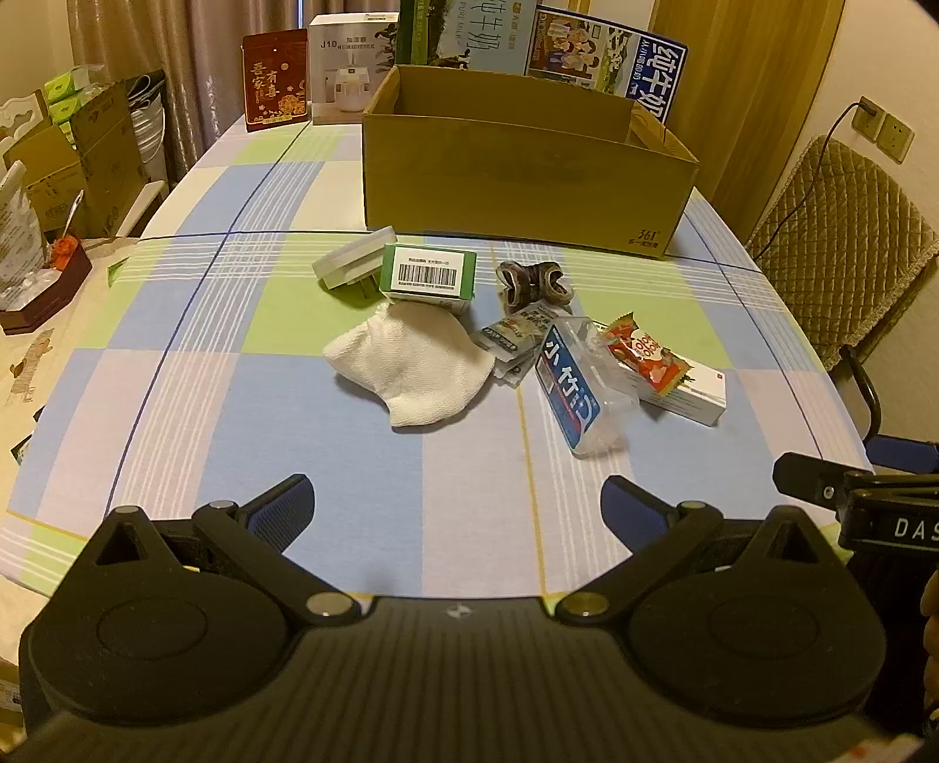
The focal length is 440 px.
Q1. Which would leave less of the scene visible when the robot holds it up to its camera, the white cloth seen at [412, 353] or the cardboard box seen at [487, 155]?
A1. the cardboard box

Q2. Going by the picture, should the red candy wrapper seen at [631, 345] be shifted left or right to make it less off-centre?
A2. left

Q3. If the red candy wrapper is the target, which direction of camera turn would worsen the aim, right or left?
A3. left

